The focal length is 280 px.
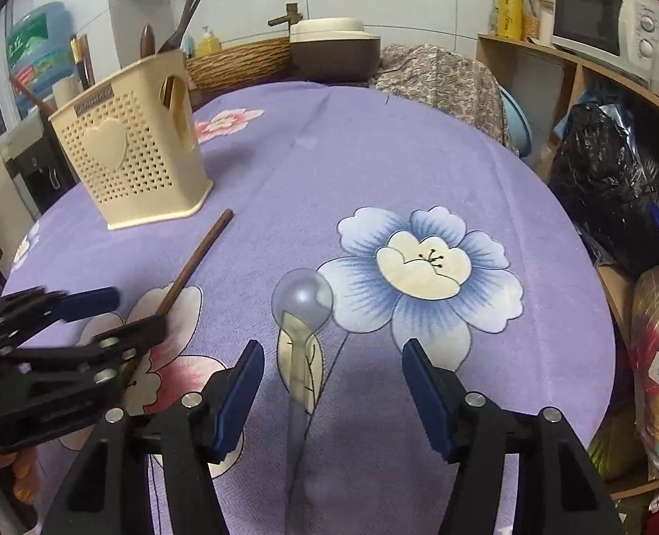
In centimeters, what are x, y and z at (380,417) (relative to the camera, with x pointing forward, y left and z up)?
(12.2, -2.5, -7.3)

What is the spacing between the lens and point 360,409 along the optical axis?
4.93 inches

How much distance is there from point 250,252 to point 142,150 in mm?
136

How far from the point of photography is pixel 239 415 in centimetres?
7.5

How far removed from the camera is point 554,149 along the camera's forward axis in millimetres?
680

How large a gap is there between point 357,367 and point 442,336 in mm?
51

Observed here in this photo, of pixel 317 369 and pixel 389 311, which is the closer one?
pixel 317 369

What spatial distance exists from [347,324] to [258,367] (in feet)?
0.231

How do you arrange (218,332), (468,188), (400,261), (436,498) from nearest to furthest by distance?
(436,498), (218,332), (400,261), (468,188)

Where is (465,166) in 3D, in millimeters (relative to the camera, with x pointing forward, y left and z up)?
(268, -148, 110)

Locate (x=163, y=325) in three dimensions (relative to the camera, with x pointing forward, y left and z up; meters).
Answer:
(0.148, 0.101, -0.035)

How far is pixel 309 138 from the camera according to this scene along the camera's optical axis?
334 mm

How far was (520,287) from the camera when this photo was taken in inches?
6.41

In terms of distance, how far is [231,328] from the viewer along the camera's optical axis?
0.530ft

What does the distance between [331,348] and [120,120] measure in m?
0.239

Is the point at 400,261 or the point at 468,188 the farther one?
the point at 468,188

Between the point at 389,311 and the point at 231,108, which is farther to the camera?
the point at 231,108

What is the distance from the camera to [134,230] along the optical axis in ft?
0.796

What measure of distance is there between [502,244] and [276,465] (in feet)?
0.695

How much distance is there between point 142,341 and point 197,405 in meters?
0.087

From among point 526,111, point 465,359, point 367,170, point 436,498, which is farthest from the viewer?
point 526,111

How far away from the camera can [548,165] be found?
27.40 inches

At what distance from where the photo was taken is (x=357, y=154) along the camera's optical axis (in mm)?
294
